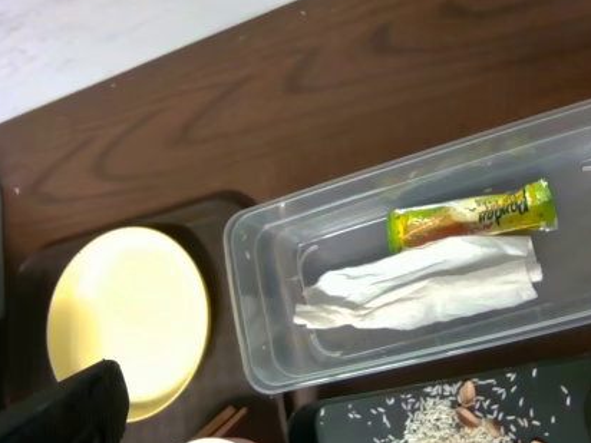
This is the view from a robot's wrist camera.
Of point x=144, y=326 and point x=118, y=370, which one is farther from the camera? Point x=144, y=326
what's the real distance point x=164, y=253 to point x=396, y=6 33.4 centimetres
what depth is point x=548, y=210 at 33.8 centimetres
